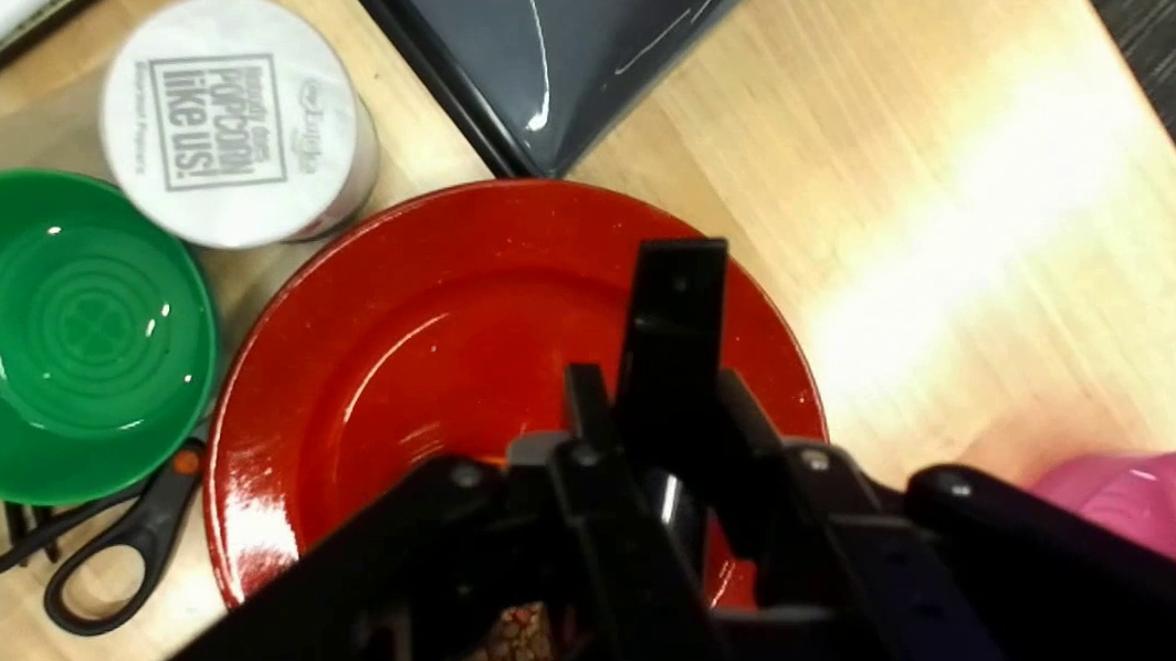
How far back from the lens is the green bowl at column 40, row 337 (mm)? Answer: approximately 324 mm
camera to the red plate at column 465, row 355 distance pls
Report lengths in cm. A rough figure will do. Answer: approximately 35 cm
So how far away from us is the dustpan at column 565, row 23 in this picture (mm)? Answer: approximately 333 mm
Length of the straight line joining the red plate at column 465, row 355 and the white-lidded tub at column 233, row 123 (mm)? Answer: approximately 138 mm
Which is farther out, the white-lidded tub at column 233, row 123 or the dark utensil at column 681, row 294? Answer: the white-lidded tub
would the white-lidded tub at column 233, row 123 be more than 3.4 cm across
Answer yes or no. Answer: yes
